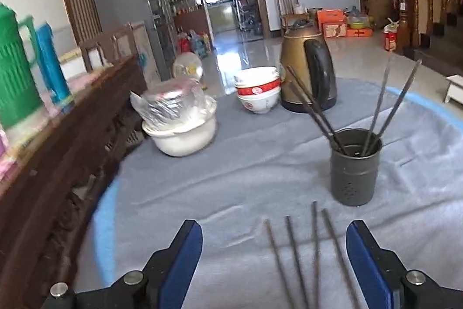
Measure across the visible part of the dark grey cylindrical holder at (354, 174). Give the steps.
True size: about 12.2 cm
Edge pixels: (346, 205), (359, 129)
Size in the image = sqrt((359 - 346)^2 + (205 - 129)^2) = 77 px
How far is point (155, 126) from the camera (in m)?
0.548
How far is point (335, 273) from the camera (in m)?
0.320
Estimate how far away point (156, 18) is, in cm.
253.5
